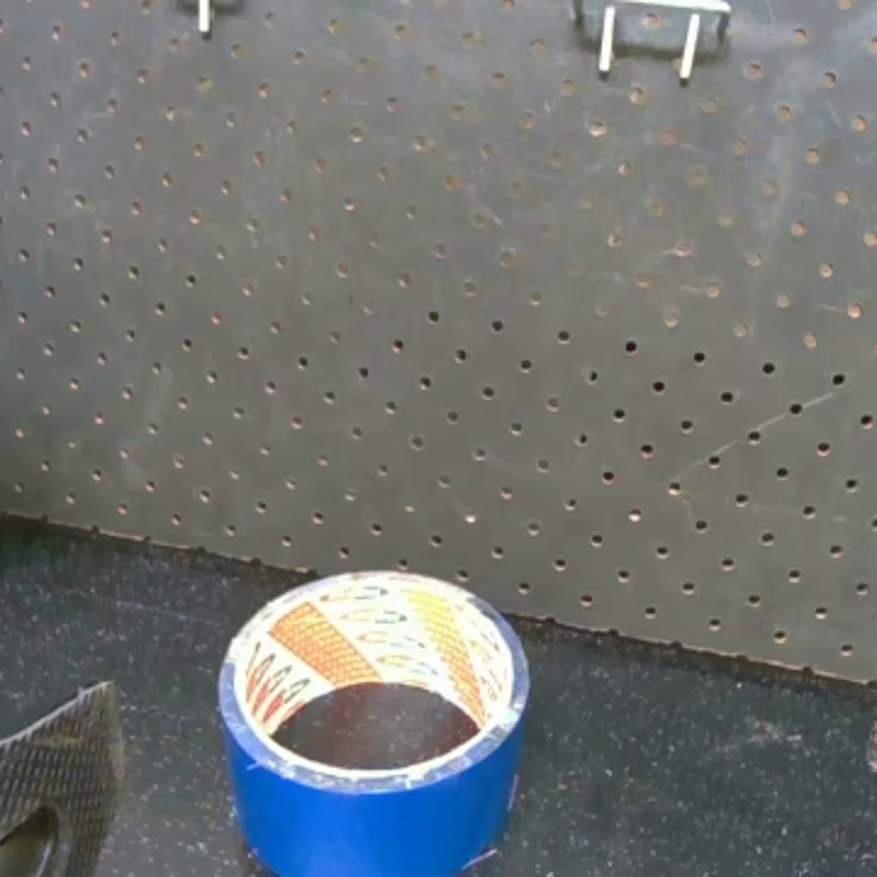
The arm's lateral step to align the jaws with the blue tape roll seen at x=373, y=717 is 5 cm left.
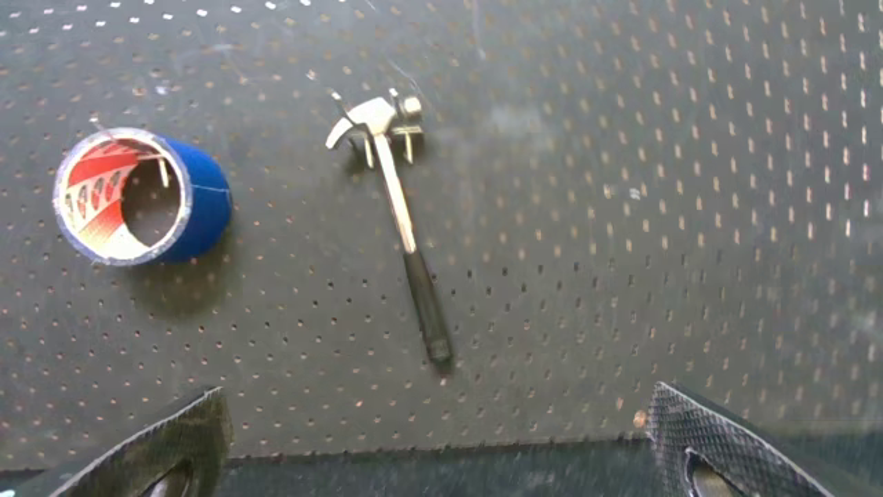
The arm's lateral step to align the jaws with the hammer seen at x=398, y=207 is 3 cm left.
